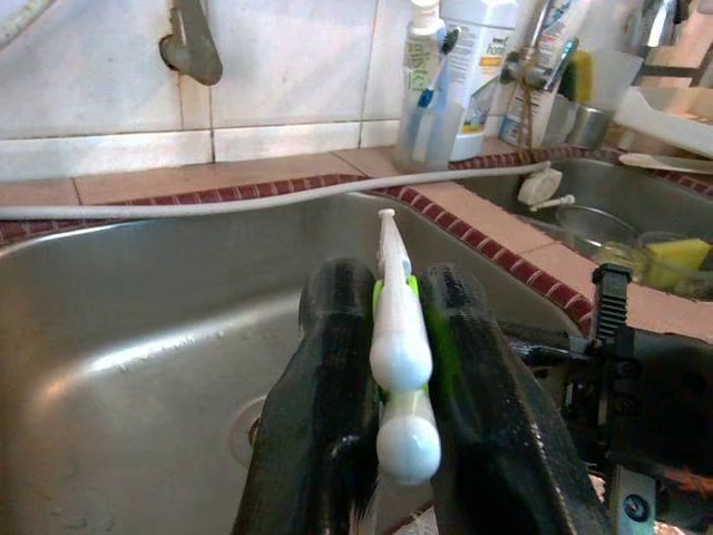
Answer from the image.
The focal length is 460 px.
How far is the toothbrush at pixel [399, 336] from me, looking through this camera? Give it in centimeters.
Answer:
roughly 6.6 cm
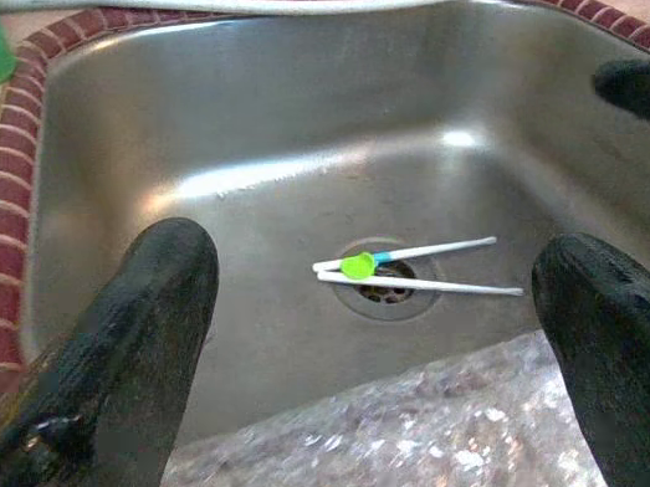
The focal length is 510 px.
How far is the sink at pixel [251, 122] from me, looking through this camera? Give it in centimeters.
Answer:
roughly 42.6 cm
